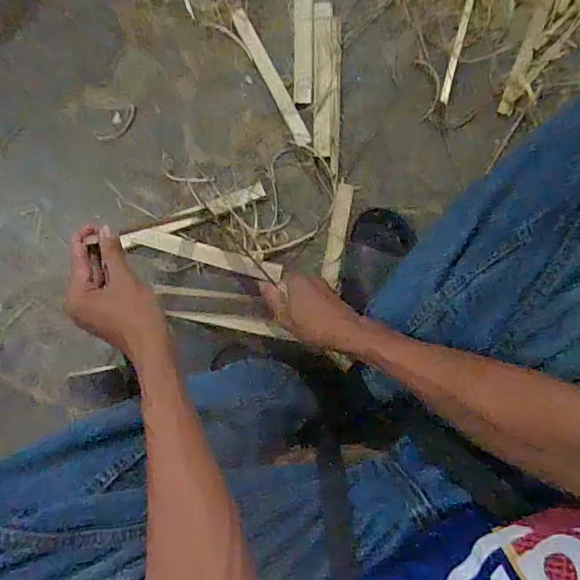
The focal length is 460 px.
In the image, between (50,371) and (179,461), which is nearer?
(179,461)

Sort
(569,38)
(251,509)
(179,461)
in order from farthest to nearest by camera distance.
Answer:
(569,38) → (251,509) → (179,461)

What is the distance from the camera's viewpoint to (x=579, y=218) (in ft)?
1.18

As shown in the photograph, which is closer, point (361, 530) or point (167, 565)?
point (167, 565)

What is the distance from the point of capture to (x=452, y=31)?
2.081ft

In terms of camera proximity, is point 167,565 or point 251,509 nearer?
point 167,565

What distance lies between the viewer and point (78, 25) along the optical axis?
2.169 ft

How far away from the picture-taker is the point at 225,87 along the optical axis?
0.65m

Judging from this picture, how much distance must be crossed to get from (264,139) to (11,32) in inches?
16.62

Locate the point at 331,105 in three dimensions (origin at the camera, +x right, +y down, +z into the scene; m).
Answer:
(0.058, -0.260, 0.640)

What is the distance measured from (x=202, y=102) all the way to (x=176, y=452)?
19.61 inches

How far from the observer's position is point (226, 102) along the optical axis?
65.2 centimetres

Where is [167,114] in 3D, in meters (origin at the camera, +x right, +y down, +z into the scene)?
(-0.180, -0.258, 0.655)

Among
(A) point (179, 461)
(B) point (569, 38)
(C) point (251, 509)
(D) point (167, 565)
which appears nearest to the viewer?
(D) point (167, 565)

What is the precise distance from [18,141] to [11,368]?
34.0cm

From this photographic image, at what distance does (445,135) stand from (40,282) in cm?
62.2

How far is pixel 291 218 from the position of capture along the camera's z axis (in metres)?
0.65

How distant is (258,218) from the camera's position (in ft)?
2.11

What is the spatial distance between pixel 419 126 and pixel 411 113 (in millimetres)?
21

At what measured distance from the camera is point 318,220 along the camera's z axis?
0.65 meters

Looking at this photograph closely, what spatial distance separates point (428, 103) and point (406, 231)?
0.18 m

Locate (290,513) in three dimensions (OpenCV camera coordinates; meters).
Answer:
(0.000, 0.195, 0.408)

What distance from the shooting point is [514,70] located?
0.64 m
